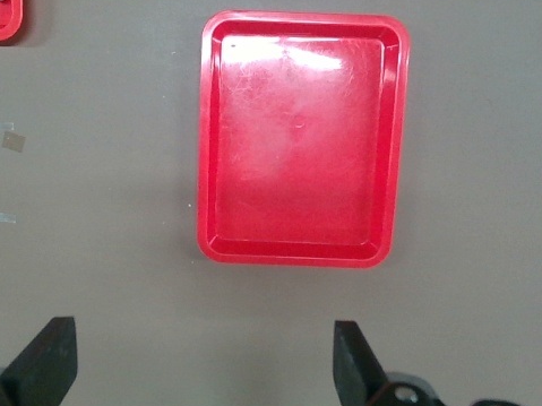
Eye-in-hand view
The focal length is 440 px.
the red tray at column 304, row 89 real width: 0.259 m
